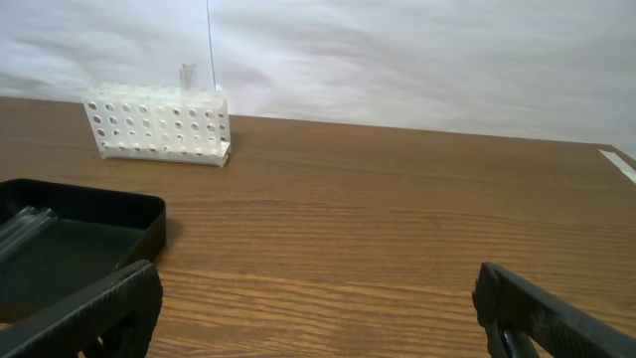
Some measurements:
1. Forward distance along the gripper's pointing direction, fingertips to the translucent white rack seen at x=160, y=123?
a) 7 inches b) 4 inches c) 14 inches d) 25 inches
c)
2. Forward distance along the gripper's pointing direction, fingertips to the black tray seen at x=106, y=233?
a) 3 inches b) 5 inches c) 8 inches
c)
3. hmm, the translucent white rack seen at x=160, y=123... left of my hand or right?
a) left b) right
a)
